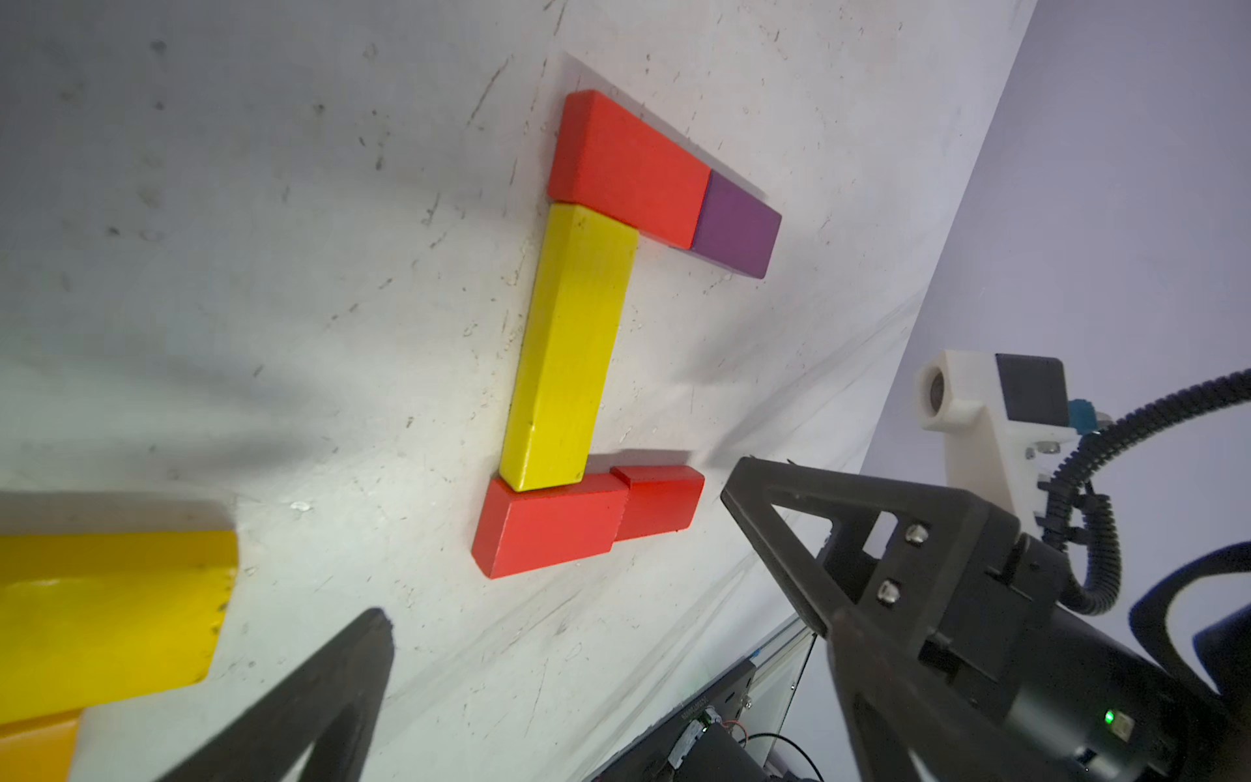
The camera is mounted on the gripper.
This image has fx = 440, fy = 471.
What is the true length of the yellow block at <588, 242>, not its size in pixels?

0.089 m

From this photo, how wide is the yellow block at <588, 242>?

0.031 m

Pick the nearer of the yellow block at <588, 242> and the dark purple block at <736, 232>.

The yellow block

